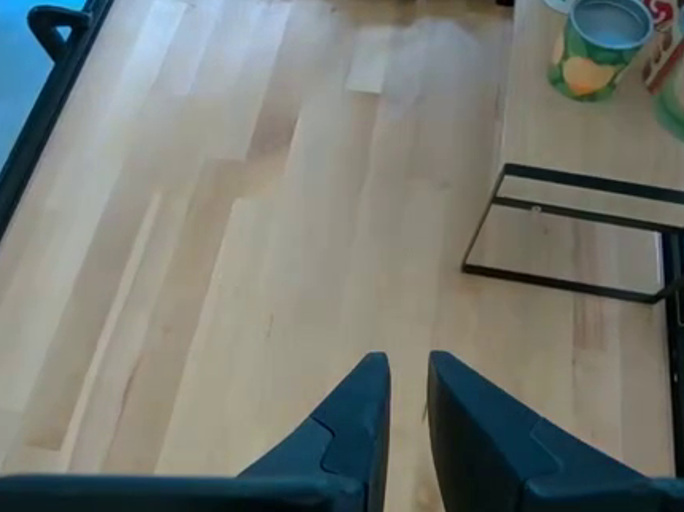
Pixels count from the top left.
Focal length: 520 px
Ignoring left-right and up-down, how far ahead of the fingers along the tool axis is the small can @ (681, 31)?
34.8 cm
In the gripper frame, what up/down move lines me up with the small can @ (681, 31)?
Up by 10.7 cm
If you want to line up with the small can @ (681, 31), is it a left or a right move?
Right
